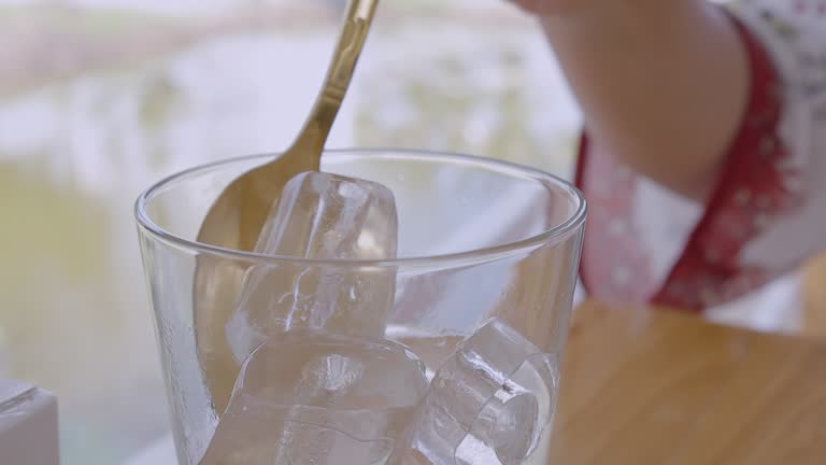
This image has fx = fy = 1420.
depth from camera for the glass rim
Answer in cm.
23.5 cm or so.
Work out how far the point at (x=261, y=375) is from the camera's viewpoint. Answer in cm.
The camera is 25.1 cm from the point at (x=261, y=375).
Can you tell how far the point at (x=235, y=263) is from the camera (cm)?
It's roughly 23.9 cm from the lens.
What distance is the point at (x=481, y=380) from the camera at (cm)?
Around 26.1 cm.
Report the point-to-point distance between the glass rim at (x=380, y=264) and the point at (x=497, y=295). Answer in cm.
Roughly 2.8 cm.
